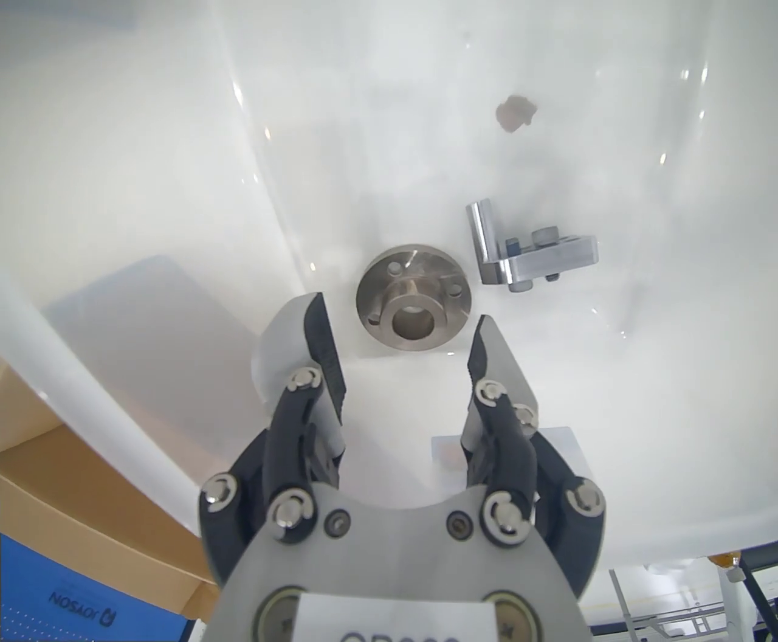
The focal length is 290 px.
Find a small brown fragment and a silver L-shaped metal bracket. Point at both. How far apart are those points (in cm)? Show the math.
Small brown fragment: at (515, 112), depth ≈ 9.9 cm
Silver L-shaped metal bracket: at (529, 255), depth ≈ 11.1 cm
Offset in the image plane ≈ 4.9 cm
Depth offset = 11.1 - 9.9 = 1.2 cm
Distance = sqrt(offset in the image plane^2 + depth offset^2) = sqrt(4.9^2 + 1.2^2) = 5.0 cm
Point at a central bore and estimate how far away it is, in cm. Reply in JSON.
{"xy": [412, 312], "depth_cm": 13.5}
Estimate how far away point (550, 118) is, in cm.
9.9
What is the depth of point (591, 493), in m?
0.069
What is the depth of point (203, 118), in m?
0.104
